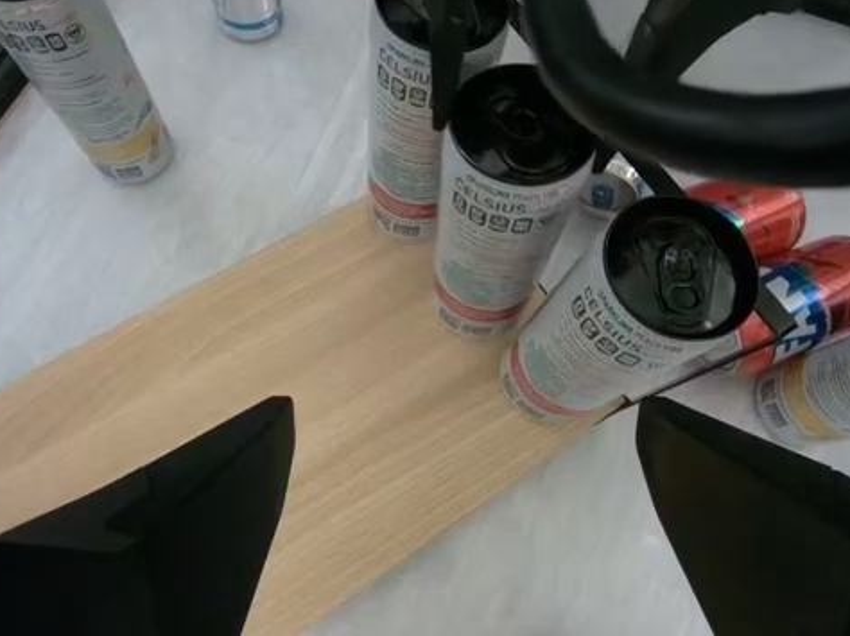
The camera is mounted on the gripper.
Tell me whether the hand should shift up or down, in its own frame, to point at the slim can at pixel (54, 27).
Go up.

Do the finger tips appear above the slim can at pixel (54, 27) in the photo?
No.

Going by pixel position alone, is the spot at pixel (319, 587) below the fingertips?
Yes.

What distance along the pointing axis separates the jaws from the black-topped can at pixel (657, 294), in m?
Around 0.090 m to go.

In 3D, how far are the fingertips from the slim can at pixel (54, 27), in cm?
Around 30.4 cm, I'd say.

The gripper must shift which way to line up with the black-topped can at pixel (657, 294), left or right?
Right, that's it.

